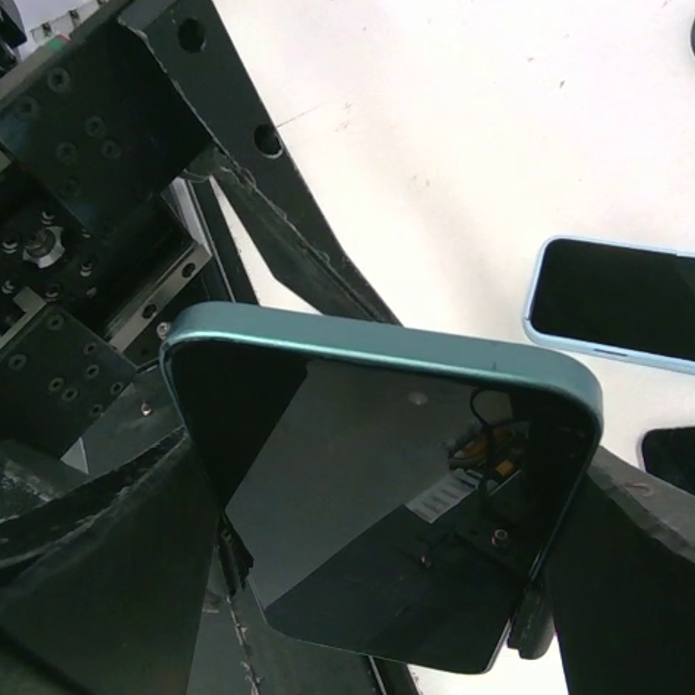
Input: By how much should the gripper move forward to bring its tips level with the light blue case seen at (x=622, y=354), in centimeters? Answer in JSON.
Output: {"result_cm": 15.6}
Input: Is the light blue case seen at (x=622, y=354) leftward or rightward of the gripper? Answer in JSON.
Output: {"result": "right"}
